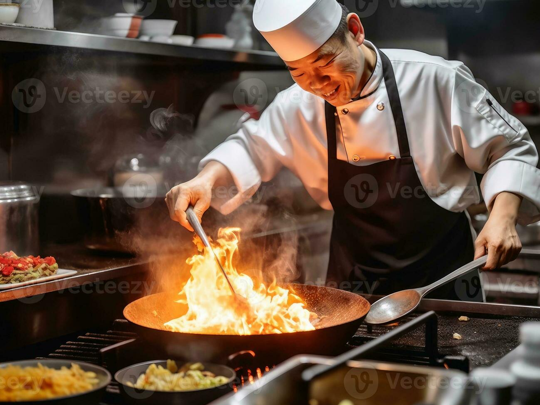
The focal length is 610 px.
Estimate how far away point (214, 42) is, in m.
3.234
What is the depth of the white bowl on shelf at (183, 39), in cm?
302.9
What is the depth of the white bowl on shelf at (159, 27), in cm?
291.2
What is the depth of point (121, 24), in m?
2.734
